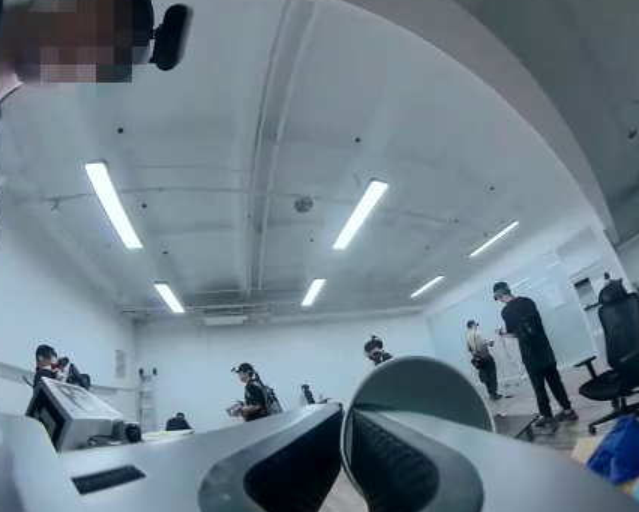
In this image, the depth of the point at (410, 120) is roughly 2.57 meters.
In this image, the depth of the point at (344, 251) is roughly 4.81 meters.
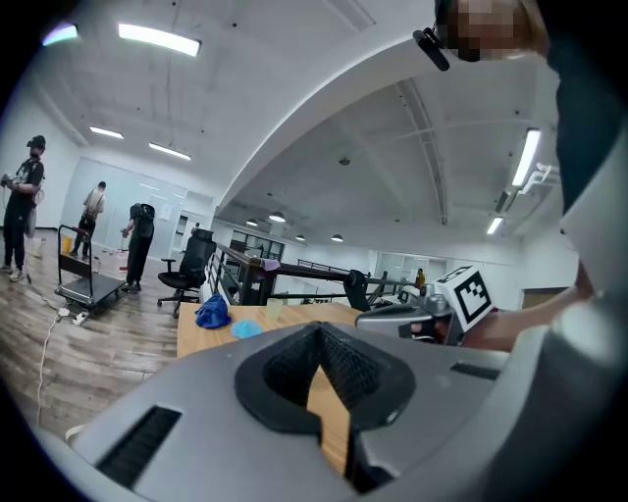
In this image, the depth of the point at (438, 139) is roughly 1.69 meters.
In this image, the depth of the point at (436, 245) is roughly 4.61 meters.
